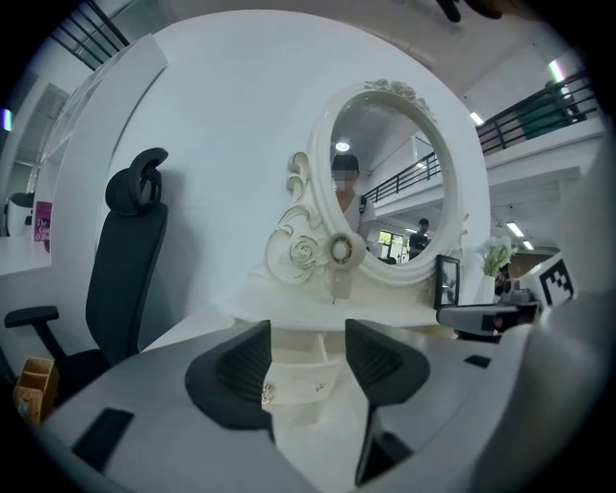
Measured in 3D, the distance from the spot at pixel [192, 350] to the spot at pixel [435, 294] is 20.0 in.
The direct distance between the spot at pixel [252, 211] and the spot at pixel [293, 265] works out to 7.0 in.
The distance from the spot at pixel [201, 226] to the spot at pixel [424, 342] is 18.8 in.
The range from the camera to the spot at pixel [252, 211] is 14.2 in.
